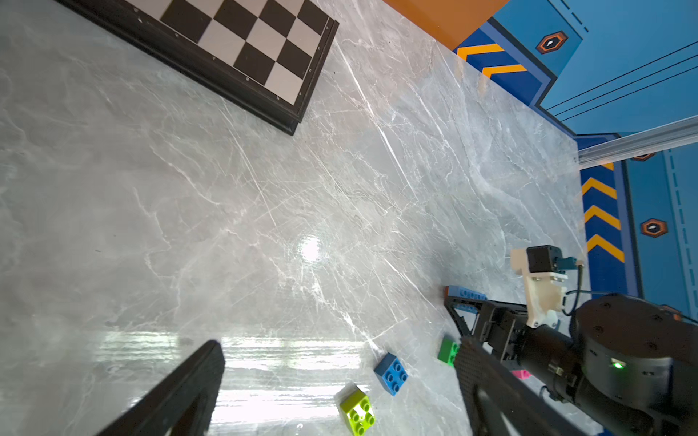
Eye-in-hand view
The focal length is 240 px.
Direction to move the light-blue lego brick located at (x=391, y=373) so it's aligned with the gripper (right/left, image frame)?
Left

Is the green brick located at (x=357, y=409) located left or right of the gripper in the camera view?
Right

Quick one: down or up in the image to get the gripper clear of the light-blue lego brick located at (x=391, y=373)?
Up

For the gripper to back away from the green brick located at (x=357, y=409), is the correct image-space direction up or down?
Up

